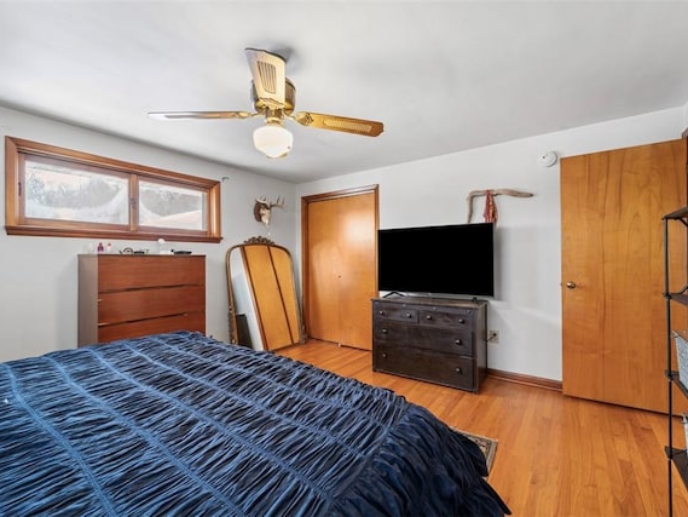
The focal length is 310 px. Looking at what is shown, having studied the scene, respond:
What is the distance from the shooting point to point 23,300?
2.38 m

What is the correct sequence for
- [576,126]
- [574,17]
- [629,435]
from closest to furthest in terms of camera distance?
1. [574,17]
2. [629,435]
3. [576,126]

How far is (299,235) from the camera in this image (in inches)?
186

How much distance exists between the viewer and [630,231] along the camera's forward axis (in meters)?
2.38

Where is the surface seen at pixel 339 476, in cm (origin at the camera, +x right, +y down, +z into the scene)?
(-1, 54, 77)

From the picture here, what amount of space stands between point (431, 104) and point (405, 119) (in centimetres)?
28

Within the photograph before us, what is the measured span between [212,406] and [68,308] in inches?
93.0

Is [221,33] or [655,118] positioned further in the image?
[655,118]

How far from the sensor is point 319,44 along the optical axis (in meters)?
1.62

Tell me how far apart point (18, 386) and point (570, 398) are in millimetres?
3586

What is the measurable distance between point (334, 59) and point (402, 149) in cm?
162

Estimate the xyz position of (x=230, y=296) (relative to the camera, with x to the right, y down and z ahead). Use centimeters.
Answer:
(-139, 46, 379)

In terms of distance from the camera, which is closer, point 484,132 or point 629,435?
point 629,435

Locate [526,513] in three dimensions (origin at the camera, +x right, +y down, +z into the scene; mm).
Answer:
(853, 1194, 1449)

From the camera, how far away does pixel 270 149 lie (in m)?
1.74

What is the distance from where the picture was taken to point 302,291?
184 inches

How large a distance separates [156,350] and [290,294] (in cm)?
270

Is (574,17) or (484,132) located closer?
(574,17)

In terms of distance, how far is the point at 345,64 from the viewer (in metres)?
1.80

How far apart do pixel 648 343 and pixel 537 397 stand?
90cm

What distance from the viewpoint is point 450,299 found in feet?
10.6

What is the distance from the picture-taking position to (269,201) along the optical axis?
4302 millimetres

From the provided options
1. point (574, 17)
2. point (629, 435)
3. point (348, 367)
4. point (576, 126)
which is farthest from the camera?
point (348, 367)
